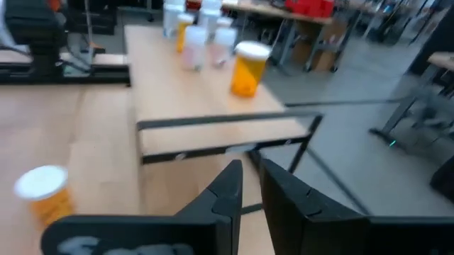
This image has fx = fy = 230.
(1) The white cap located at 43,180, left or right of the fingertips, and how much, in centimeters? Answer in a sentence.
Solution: Taken left-right from the claw, the white cap located at 43,180 is located 21.9 cm to the left.
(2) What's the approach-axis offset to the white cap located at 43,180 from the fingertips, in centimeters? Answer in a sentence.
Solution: Depth-wise, along the approach, the white cap located at 43,180 lies in front of the fingers by 12.3 cm.
